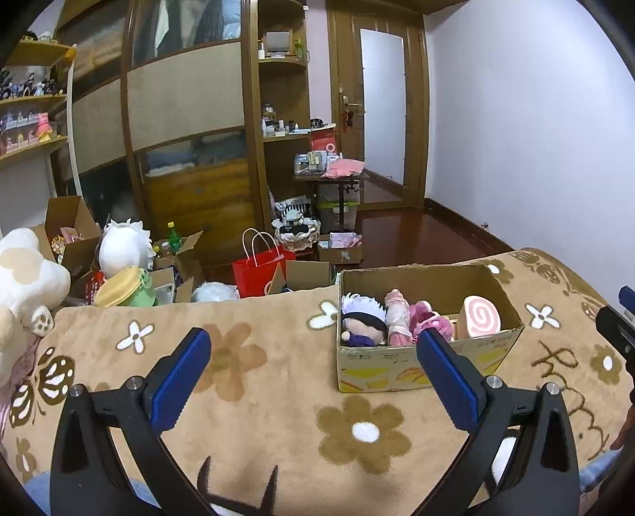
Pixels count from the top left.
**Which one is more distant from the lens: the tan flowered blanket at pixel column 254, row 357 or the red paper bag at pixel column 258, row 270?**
The red paper bag is the more distant one.

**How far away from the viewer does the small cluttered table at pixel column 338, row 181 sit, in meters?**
It's 1.226 meters away.

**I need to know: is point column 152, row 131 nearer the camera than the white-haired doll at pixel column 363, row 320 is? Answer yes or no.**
no

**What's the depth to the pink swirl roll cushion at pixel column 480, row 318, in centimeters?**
Close to 25.4 centimeters.

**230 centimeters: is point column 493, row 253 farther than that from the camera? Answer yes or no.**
no

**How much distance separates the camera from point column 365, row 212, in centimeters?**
It's 214.4 centimeters away.

